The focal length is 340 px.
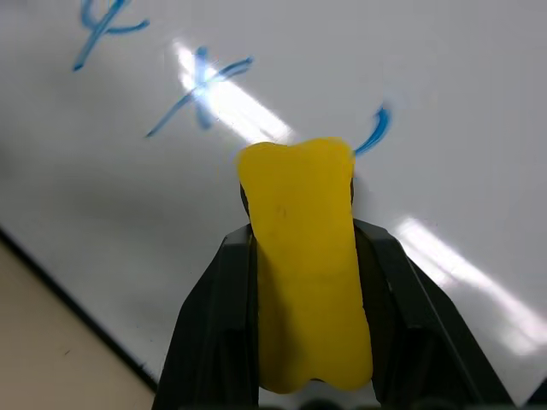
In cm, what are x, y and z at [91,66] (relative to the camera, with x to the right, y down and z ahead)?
(-7.4, -5.8, 13.8)

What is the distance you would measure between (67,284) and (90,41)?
0.329 feet

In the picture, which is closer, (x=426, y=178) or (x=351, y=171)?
(x=351, y=171)

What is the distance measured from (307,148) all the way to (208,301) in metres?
0.050

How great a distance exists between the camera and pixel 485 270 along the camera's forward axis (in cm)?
11.4

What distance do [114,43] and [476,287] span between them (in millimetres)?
167

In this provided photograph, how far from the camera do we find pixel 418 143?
12.1 centimetres

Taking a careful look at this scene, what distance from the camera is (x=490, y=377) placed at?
0.183 ft

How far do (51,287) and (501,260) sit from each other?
16.6 cm

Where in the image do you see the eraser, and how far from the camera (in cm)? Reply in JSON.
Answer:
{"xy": [307, 257], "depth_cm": 8.3}

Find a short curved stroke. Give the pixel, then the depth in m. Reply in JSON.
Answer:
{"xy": [377, 132], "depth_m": 0.123}

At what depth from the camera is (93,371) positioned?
123 millimetres

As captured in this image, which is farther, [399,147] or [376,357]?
[399,147]

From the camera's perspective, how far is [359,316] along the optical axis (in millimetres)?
78

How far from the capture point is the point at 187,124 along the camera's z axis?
131 millimetres

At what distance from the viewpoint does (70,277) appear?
0.129 meters

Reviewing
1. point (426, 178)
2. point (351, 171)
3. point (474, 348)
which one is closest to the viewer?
point (474, 348)

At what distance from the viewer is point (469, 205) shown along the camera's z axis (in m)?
0.117

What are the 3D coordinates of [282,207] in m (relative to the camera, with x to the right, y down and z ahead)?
(0.003, 0.001, 0.088)
